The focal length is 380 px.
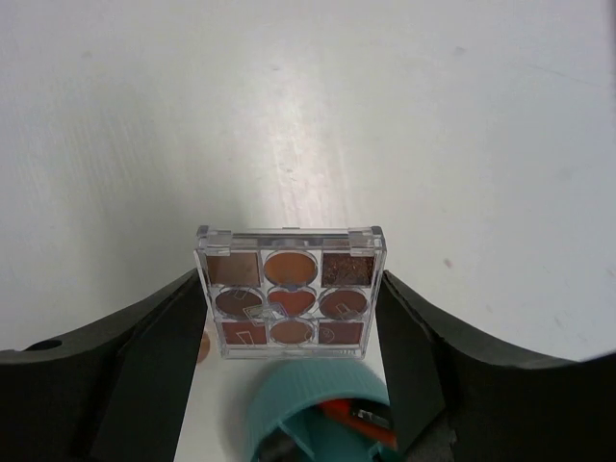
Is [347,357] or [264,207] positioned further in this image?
[264,207]

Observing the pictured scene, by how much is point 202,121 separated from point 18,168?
0.498 ft

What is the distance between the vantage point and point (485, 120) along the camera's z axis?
37.0cm

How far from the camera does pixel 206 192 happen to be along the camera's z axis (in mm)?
332

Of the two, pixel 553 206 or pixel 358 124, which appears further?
pixel 553 206

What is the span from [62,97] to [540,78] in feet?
1.442

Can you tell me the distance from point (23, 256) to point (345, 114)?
0.992 ft

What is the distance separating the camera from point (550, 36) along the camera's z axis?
369 millimetres

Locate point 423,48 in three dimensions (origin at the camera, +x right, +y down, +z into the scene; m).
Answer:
(0.106, -0.175, 0.347)

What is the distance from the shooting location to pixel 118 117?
0.310 m

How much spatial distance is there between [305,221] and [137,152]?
0.515 feet

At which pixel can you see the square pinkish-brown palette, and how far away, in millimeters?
(288,288), 138 millimeters

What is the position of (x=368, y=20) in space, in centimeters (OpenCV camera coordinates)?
(5.3, -19.3, 33.5)

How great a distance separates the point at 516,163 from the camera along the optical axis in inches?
15.07

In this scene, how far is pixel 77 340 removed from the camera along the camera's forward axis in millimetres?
79

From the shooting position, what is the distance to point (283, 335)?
0.508 feet

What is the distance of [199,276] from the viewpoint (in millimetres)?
134
